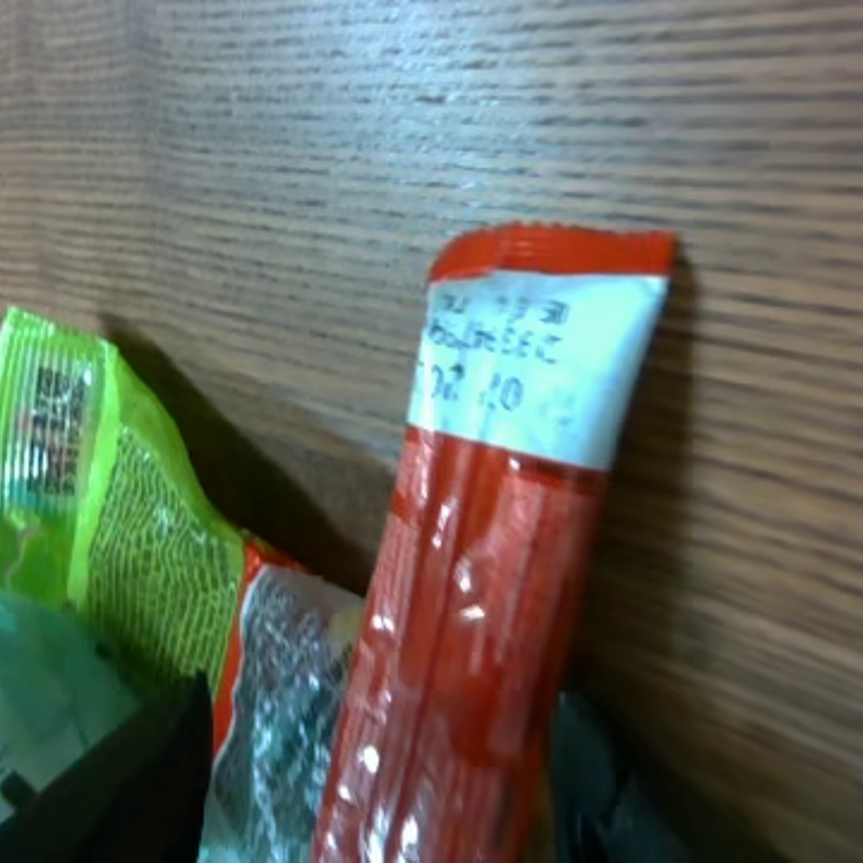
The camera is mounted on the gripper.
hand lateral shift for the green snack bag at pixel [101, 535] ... Left by 57 mm
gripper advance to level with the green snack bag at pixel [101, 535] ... 64 mm
